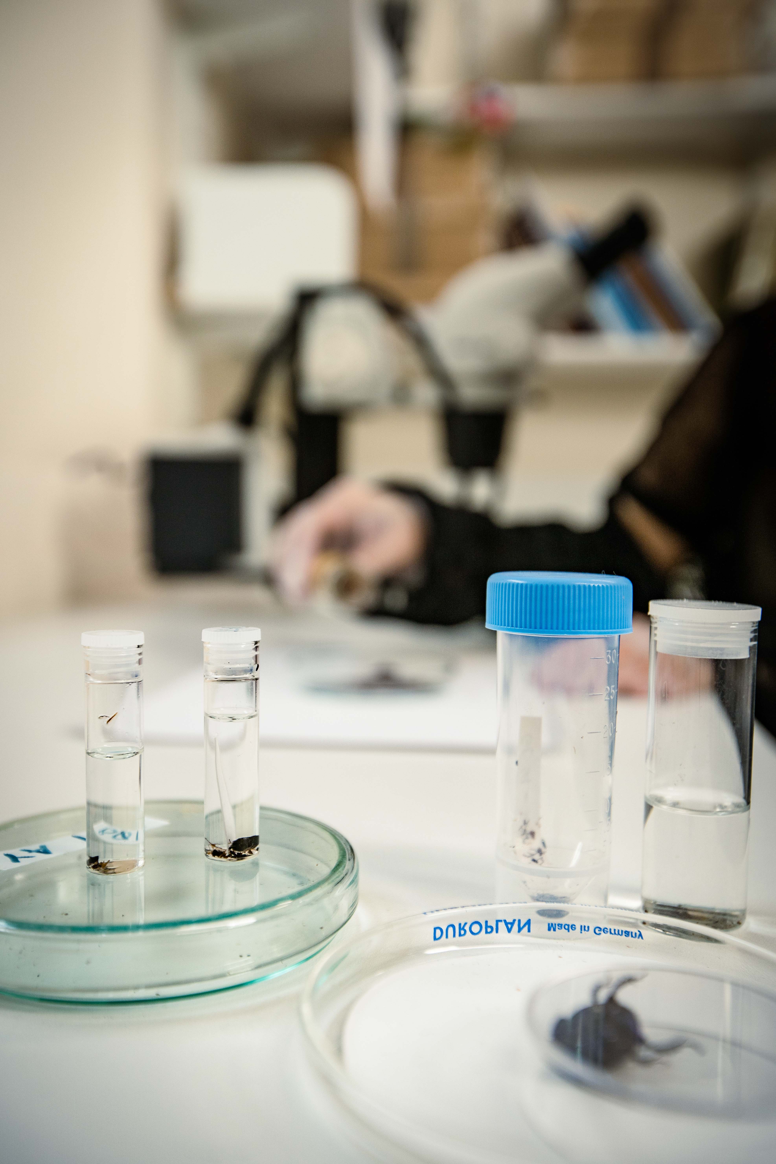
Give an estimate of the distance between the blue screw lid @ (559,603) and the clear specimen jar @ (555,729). About 3.3 cm
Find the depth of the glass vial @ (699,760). About 27.9 cm
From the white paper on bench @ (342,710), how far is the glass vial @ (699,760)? About 19.4 cm
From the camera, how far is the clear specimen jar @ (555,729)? About 26.8 cm
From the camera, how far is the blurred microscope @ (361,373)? About 76.8 cm
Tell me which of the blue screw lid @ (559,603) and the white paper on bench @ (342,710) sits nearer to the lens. The blue screw lid
